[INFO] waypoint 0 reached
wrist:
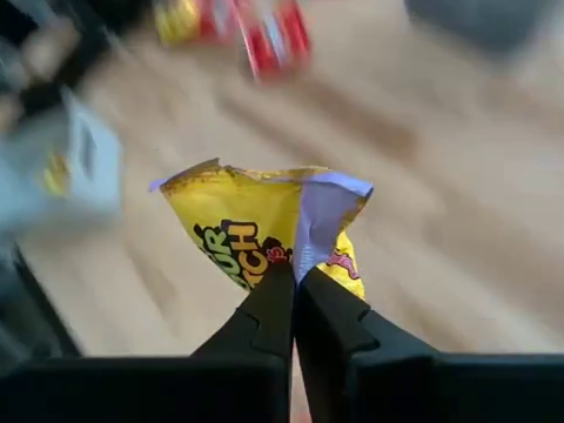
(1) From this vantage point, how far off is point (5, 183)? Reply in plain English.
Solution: Point (5, 183) appears at a camera distance of 498 mm.
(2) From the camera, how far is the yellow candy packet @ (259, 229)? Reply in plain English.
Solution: The photo places the yellow candy packet @ (259, 229) at a depth of 114 mm.
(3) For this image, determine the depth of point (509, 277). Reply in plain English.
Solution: The distance between the lens and point (509, 277) is 304 mm.
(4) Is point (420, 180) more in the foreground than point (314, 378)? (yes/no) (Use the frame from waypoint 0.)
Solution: no
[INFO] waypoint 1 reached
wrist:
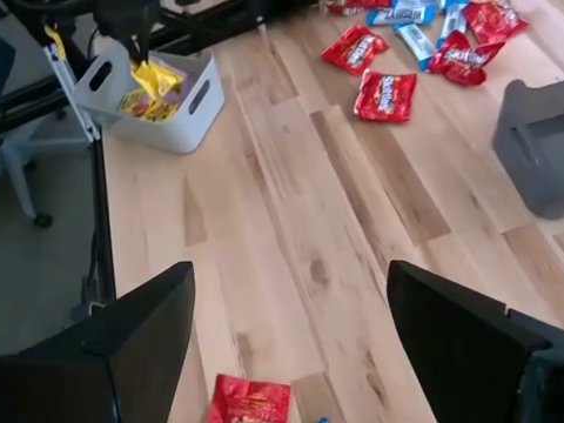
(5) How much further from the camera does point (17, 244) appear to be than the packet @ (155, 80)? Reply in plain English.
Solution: From the camera, point (17, 244) is more distant than the packet @ (155, 80) by 1052 mm.
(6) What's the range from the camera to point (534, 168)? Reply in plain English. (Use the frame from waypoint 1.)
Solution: In camera coordinates, point (534, 168) has a depth of 390 mm.
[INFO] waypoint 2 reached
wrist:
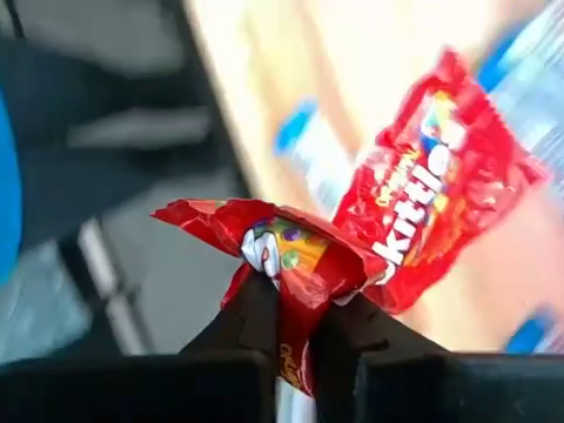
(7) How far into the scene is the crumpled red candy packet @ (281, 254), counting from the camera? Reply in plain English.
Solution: From the viewpoint of this photo, the crumpled red candy packet @ (281, 254) is 87 mm away.
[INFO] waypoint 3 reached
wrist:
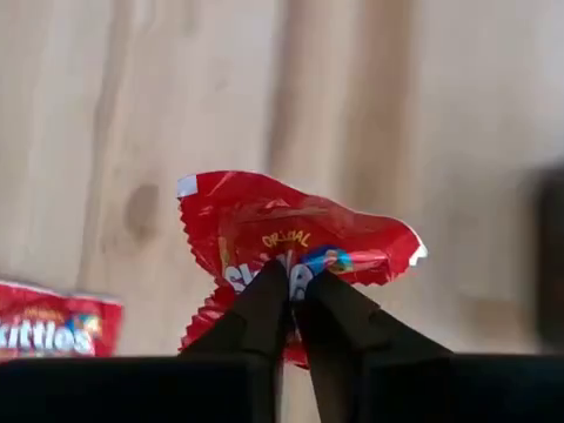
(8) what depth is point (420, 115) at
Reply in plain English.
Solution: Along the camera's viewing axis, point (420, 115) is 238 mm out.
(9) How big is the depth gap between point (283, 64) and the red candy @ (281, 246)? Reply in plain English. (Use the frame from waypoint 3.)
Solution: How much farther point (283, 64) is than the red candy @ (281, 246) from the camera: 122 mm.
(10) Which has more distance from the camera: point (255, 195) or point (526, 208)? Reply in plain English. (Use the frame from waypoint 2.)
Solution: Comparing how far point (526, 208) and point (255, 195) are from the camera, the farther is point (255, 195).
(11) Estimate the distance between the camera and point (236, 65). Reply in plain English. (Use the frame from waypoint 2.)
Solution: Point (236, 65) is at a depth of 288 mm.
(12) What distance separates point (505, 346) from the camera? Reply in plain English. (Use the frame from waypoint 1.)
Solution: Point (505, 346) appears at a camera distance of 65 mm.
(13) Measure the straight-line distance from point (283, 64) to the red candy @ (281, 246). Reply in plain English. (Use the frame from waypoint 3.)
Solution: As the crow flies, point (283, 64) to the red candy @ (281, 246) is 156 mm.
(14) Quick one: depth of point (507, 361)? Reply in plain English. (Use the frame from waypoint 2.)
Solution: From where the picture was taken, point (507, 361) is about 37 mm away.
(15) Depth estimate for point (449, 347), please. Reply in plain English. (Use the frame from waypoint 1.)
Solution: The depth at point (449, 347) is 79 mm.
